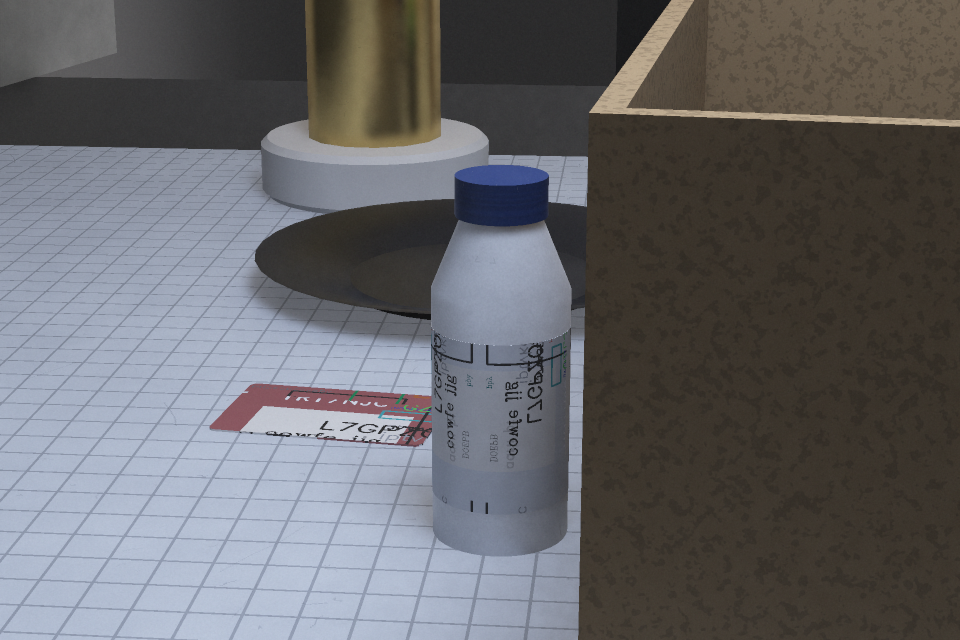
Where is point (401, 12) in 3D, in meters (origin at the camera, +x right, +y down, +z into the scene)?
(-0.045, -0.177, 0.989)

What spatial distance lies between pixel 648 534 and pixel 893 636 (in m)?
0.064

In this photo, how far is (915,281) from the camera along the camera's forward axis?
0.387 m

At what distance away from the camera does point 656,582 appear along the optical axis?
1.383 ft

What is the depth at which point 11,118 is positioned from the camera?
4721 millimetres

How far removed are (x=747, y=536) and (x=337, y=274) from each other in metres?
0.468

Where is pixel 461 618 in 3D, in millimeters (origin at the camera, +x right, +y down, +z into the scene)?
(-6, 90, 519)

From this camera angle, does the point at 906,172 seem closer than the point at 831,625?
Yes

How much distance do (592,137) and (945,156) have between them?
0.078m

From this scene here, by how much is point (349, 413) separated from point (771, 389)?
308 millimetres

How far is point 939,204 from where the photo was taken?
38.1cm

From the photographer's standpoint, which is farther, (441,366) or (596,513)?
(441,366)

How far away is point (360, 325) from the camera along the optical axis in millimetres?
796

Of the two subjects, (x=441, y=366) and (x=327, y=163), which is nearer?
(x=441, y=366)

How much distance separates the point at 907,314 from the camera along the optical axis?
15.34 inches

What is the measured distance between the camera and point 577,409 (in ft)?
2.267

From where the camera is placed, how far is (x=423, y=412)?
68.5 centimetres
